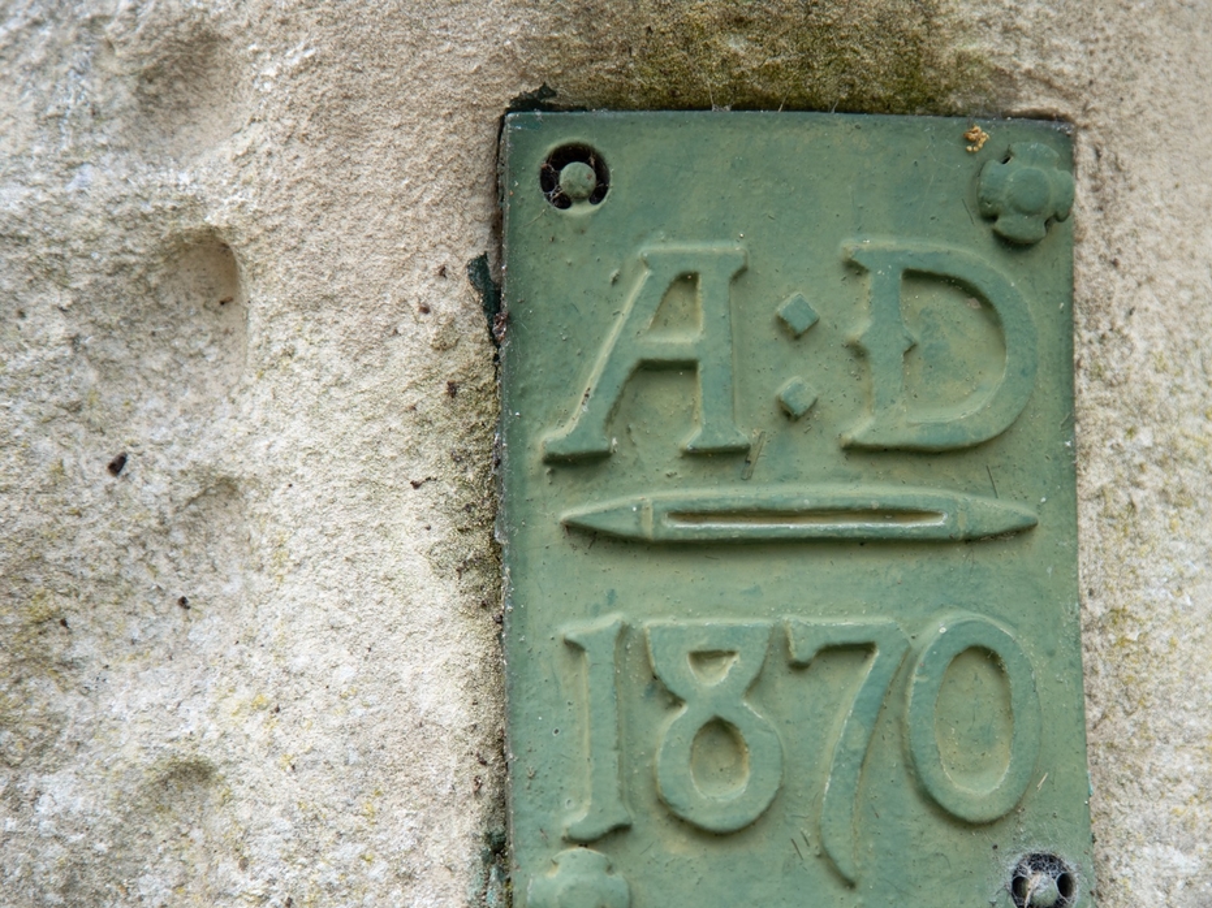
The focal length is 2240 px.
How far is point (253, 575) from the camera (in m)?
0.388
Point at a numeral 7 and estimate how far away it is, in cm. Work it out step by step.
Location: (852, 725)
Endpoints: (842, 878), (854, 622)
Apparent size = √((854 - 842)² + (878 - 622)²) = 256 px
True size ≈ 4.4 cm
Distance from the camera = focal length × true size / apparent size = 2240 × 4.4 / 256 = 38.5 cm
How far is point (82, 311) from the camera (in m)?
0.389
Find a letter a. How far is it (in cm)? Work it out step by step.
Location: (664, 351)
Endpoints: (596, 457), (734, 243)
Apparent size = √((734 - 596)² + (457 - 243)²) = 255 px
True size ≈ 4.4 cm
Distance from the camera = focal length × true size / apparent size = 2240 × 4.4 / 255 = 38.7 cm
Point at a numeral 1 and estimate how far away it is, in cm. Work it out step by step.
Location: (599, 727)
Endpoints: (599, 621), (600, 835)
Apparent size = √((600 - 599)² + (835 - 621)²) = 214 px
True size ≈ 3.7 cm
Distance from the camera = focal length × true size / apparent size = 2240 × 3.7 / 214 = 38.7 cm
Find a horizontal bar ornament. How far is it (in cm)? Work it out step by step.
Location: (802, 514)
Endpoints: (563, 519), (1036, 519)
Apparent size = 1036 - 563 = 473 px
True size ≈ 8.2 cm
Distance from the camera = focal length × true size / apparent size = 2240 × 8.2 / 473 = 38.8 cm
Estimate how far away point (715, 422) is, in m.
0.387
